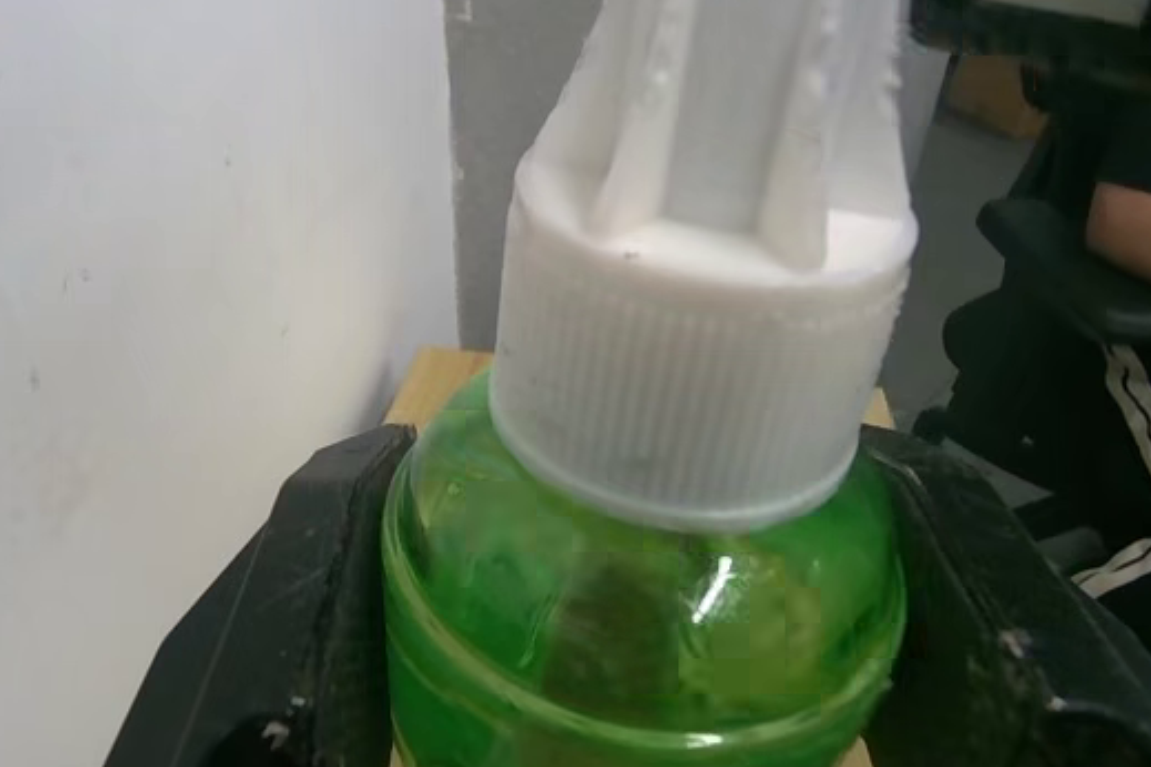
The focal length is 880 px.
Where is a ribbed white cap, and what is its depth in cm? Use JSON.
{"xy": [710, 229], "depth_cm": 5.8}
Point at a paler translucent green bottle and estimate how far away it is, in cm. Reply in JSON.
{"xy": [648, 601], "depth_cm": 6.2}
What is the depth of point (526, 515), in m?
0.06
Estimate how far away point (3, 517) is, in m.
0.22
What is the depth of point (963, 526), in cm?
6.8
